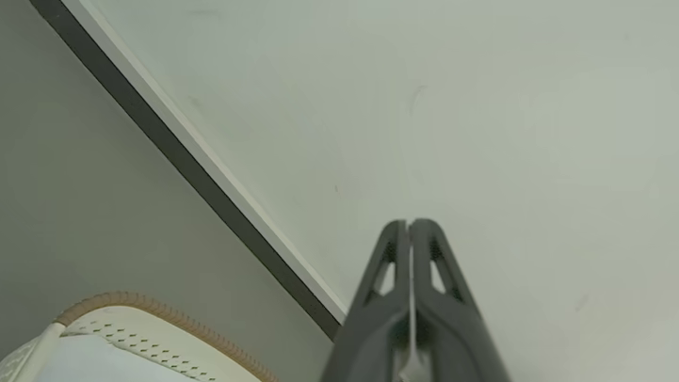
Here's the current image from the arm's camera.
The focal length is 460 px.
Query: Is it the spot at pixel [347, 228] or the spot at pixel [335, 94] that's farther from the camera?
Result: spot at pixel [347, 228]
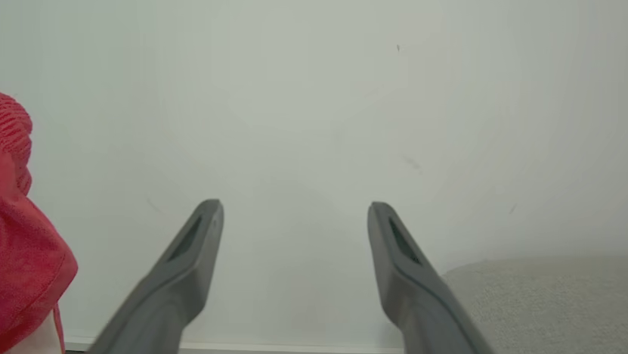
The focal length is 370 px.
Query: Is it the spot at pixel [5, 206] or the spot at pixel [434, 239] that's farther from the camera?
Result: spot at pixel [434, 239]
